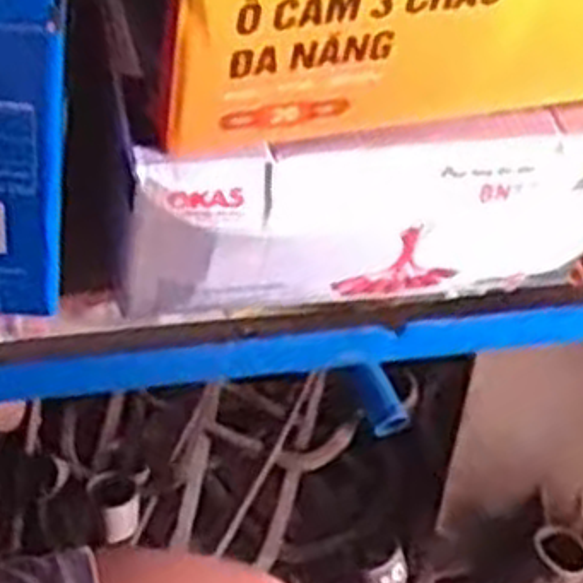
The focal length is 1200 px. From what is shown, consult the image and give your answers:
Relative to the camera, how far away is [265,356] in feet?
1.668

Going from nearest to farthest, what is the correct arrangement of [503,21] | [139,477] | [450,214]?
[503,21] < [450,214] < [139,477]

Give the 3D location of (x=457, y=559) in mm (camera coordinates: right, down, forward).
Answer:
(140, 230, 1043)

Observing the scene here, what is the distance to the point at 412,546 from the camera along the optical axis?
40.69 inches

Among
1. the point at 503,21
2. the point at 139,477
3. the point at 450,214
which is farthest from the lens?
the point at 139,477

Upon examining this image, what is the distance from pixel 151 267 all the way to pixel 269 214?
5.3 cm

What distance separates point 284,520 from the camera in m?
1.037

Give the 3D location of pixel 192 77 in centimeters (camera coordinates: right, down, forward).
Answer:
(-3.3, -7.0, 39.6)

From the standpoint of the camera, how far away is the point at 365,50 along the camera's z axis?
409 millimetres

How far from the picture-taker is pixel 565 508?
107.1cm

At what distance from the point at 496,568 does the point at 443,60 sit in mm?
711

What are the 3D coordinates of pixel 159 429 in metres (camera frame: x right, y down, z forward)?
(-0.115, 0.121, 1.035)

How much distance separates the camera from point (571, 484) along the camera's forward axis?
1.066 m

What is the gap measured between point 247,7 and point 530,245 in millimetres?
184

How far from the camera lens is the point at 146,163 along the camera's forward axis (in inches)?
16.59

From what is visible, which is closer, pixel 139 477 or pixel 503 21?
pixel 503 21

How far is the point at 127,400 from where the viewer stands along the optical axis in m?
1.009

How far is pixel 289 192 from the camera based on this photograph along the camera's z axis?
441 mm

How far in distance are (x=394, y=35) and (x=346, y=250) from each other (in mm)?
94

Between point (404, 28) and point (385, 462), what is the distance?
26.77 inches

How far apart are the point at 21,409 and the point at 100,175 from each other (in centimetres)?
46.7
